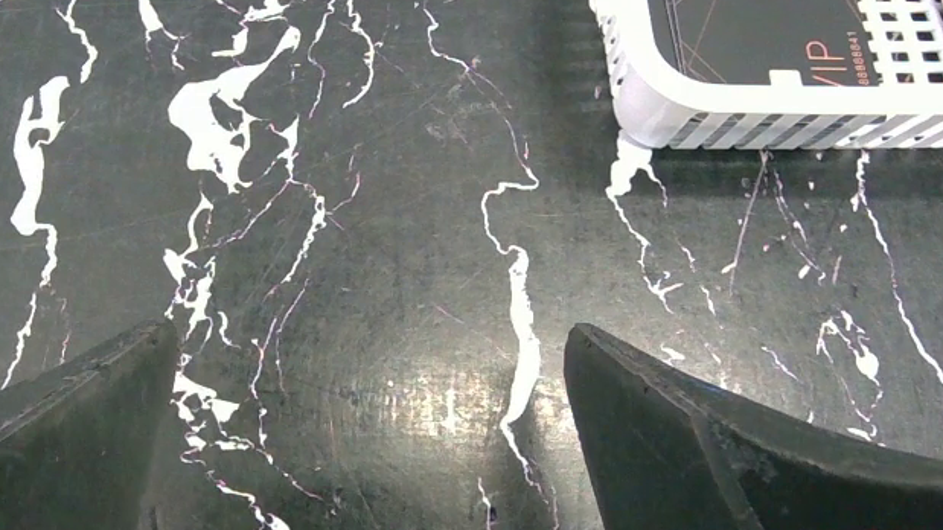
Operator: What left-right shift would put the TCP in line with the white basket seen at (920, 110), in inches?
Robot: Just about 5.2 in right.
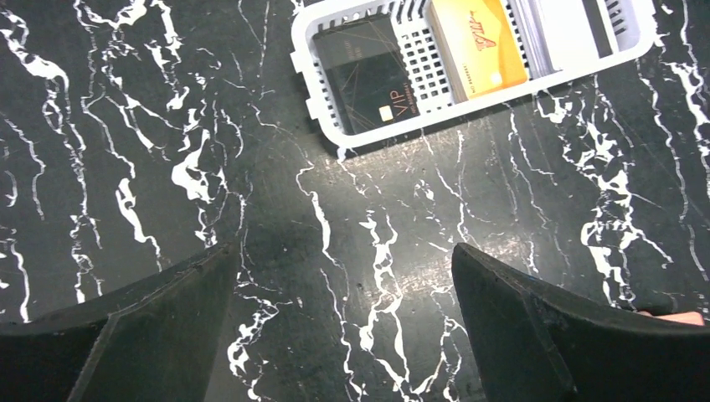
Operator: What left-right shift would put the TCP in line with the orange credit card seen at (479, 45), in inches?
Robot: Just about 4.2 in right.
